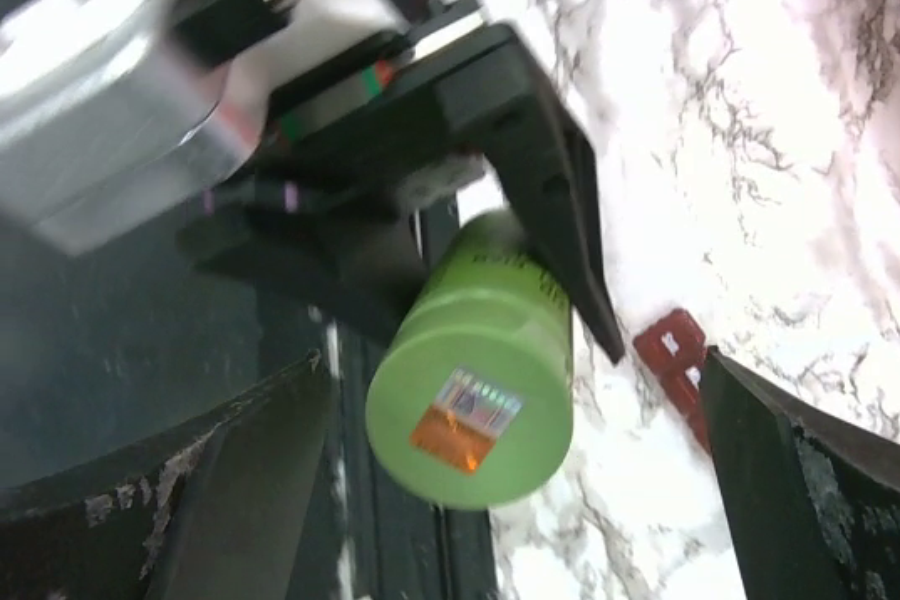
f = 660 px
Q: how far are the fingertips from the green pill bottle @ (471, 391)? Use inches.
0.4 in.
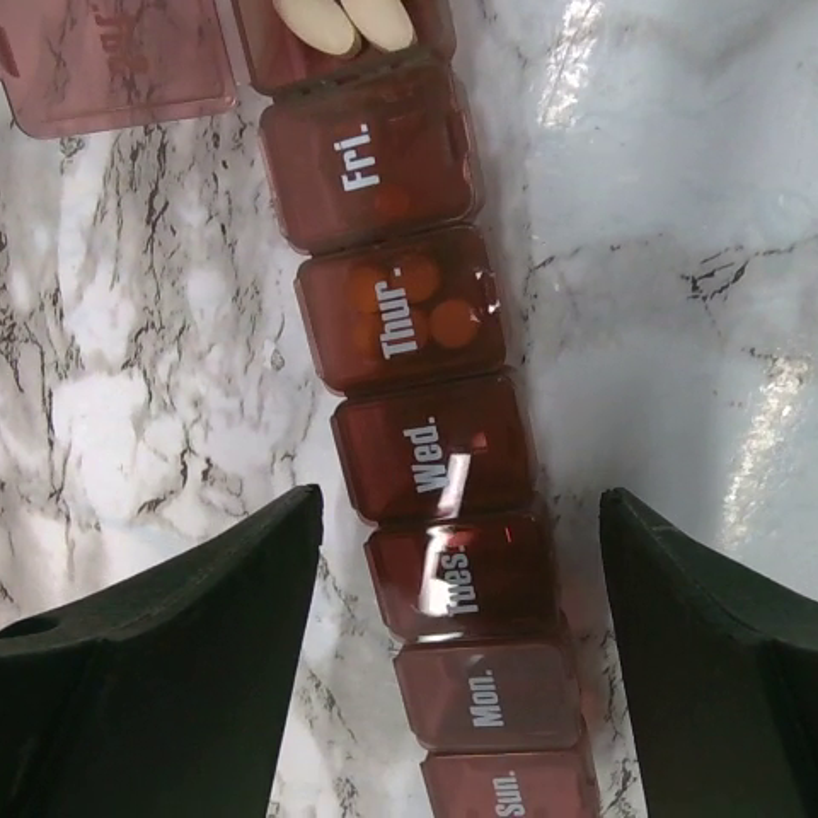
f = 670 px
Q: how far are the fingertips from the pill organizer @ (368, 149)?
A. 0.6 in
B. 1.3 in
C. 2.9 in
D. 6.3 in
C. 2.9 in
